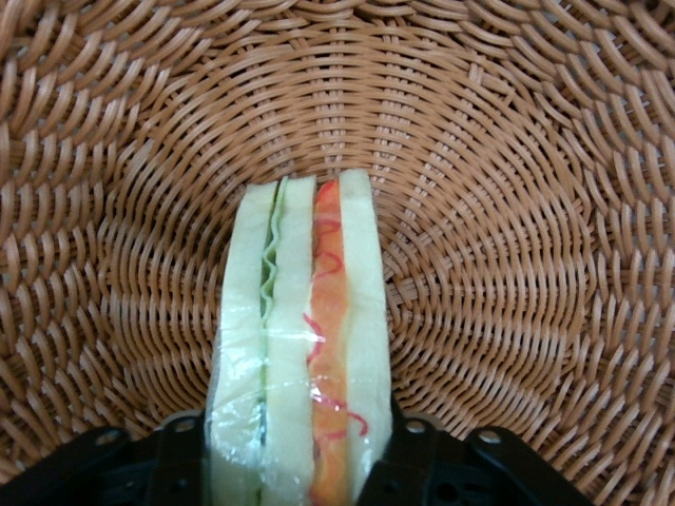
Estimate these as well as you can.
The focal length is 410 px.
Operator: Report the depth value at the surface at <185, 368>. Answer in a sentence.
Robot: The surface at <185, 368> sits about 18.3 cm away.
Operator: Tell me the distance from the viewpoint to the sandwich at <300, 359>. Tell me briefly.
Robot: Around 11.1 cm.
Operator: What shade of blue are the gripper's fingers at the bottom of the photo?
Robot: They're black, not blue.
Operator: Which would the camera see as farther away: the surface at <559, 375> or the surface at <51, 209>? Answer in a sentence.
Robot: That's the surface at <559, 375>.
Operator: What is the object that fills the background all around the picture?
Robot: It is a brown woven wicker basket.
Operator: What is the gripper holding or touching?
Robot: It is holding a sandwich wrapped in clear plastic.
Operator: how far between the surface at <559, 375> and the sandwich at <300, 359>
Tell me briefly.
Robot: Best guess: 13.8 cm.
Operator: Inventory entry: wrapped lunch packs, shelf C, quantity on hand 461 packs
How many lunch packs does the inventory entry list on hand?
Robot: The entry lists 461 packs on hand.
